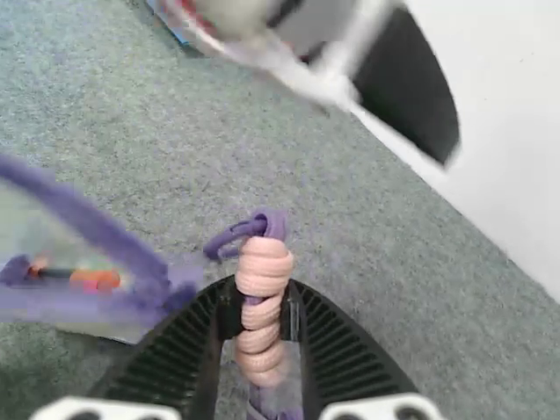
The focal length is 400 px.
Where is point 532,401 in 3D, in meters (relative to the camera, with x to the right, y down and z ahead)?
(0.235, 0.179, 0.363)

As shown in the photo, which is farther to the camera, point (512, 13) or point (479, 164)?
point (479, 164)

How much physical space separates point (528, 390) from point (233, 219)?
32.7 cm

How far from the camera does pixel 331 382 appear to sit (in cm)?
8.3

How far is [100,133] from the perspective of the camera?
41.7 cm

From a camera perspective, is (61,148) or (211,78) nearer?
(61,148)

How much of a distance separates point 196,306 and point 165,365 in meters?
0.024

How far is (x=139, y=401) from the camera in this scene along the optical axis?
7.5cm

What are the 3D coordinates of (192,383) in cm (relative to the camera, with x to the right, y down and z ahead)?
(-1.8, 3.6, 8.2)

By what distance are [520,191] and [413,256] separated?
0.479ft

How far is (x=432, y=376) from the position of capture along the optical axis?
352 mm

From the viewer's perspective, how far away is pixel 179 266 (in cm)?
34.8

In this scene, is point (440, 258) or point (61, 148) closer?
point (61, 148)

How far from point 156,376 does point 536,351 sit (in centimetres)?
44.5

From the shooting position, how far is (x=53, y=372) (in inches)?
10.78

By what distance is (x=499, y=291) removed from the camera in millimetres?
440

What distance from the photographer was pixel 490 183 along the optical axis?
0.470 metres

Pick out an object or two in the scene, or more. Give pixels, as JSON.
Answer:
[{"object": "orange-capped pen", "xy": [94, 279]}, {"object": "small purple ring", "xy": [248, 230]}]
